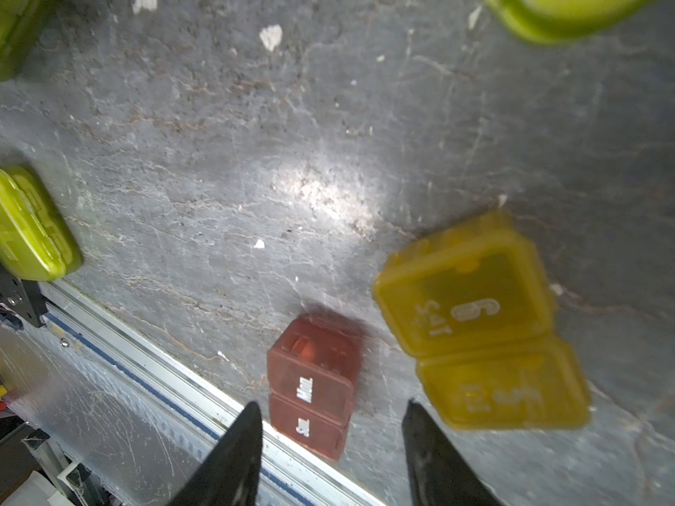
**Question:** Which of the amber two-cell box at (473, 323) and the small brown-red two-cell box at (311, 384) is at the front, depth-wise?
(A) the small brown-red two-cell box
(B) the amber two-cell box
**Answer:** B

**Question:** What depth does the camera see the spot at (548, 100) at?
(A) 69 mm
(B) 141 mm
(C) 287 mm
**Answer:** A

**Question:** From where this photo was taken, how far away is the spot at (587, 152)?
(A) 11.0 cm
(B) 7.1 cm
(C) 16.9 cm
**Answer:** B

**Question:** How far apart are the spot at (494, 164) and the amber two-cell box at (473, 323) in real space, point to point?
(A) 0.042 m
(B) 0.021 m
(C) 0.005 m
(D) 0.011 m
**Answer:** A

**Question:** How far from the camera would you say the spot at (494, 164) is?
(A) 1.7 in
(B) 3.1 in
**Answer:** B

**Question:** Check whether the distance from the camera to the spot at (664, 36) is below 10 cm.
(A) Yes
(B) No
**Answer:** A

